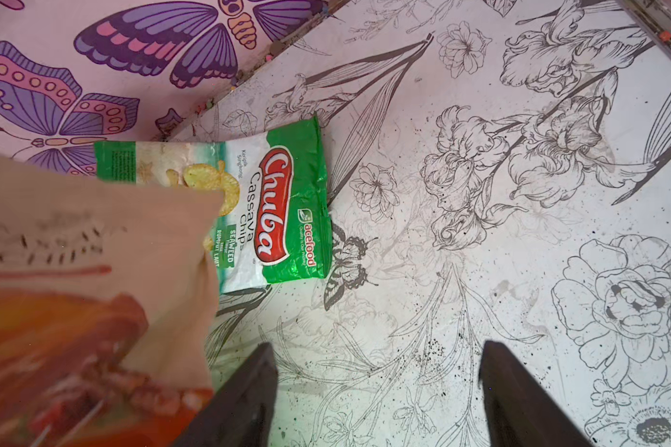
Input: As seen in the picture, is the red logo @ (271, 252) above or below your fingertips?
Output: Above.
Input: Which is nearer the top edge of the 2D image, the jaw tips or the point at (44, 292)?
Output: The point at (44, 292).
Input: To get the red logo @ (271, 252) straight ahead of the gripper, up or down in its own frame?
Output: Down.
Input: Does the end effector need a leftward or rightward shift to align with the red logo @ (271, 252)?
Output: Left.
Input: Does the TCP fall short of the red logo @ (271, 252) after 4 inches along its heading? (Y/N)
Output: Y.
